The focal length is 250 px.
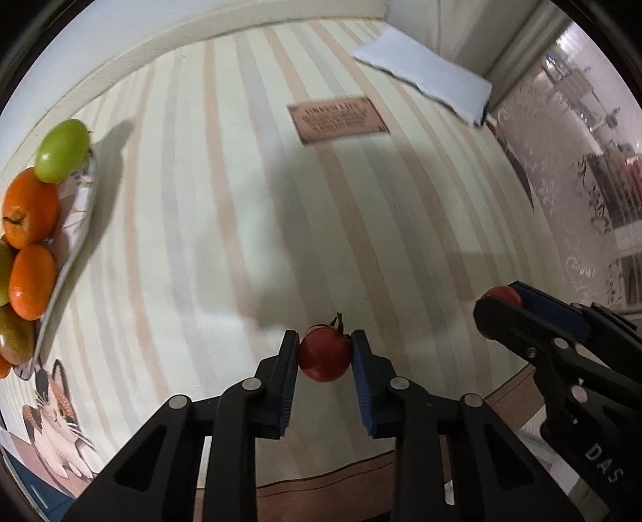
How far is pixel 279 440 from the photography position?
0.131 m

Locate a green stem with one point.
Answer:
(340,326)

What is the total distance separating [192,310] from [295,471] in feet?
0.423

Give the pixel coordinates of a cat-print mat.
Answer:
(56, 418)

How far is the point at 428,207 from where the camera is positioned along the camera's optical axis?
164mm

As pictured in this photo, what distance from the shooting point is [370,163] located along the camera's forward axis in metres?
0.166

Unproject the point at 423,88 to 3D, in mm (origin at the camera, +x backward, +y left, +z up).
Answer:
(-178, -99, 182)

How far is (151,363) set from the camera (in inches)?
5.17

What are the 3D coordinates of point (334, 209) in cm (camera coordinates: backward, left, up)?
(-15.8, -0.8, 4.1)

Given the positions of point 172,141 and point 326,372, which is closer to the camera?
point 326,372

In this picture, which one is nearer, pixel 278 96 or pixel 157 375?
pixel 157 375

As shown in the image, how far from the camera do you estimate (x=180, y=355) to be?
0.442 feet

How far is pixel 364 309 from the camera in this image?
0.488ft

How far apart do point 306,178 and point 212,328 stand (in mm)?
116

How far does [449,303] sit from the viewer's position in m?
0.154

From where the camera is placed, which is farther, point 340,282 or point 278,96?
point 278,96

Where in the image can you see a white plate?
(76,237)

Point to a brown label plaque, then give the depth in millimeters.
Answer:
(337,119), 171 millimeters

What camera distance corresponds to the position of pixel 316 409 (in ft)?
0.448

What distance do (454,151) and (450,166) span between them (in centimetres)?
2.0

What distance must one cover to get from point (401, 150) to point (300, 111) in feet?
0.290
